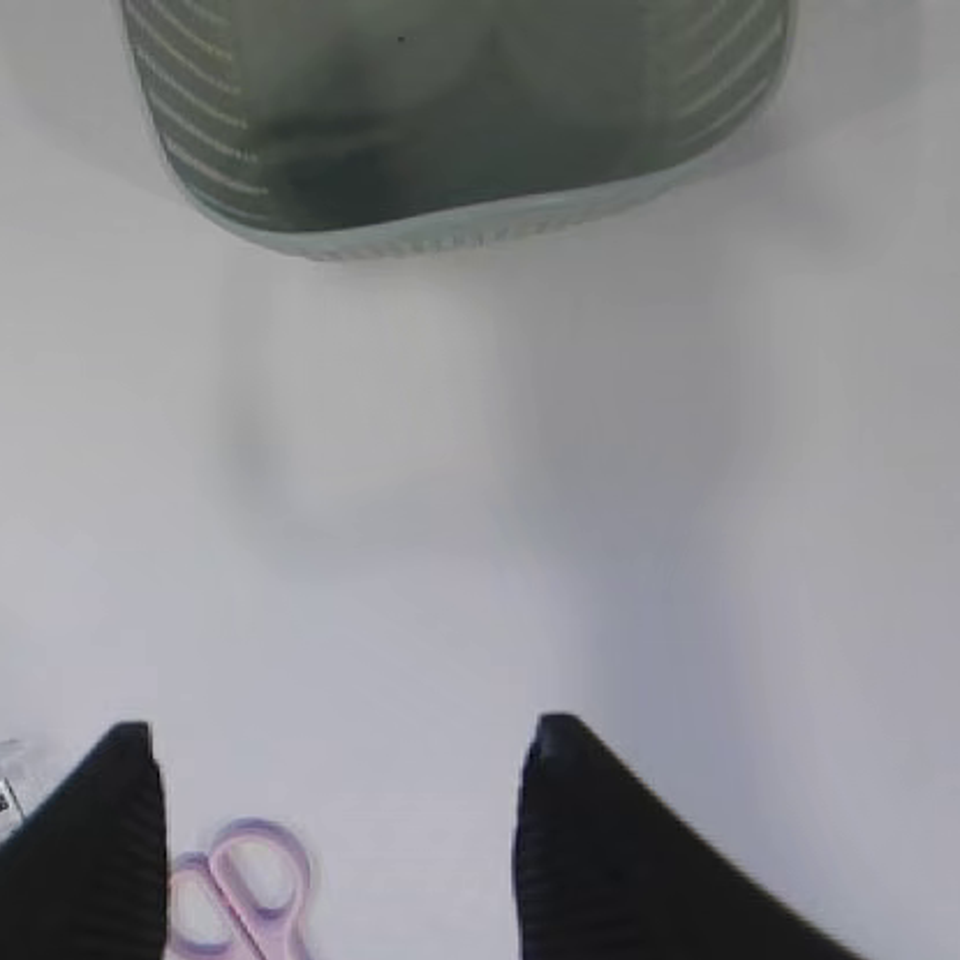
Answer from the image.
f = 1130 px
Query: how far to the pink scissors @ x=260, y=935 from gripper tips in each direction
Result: left: 2.1 cm; down: 19.6 cm; forward: 17.2 cm
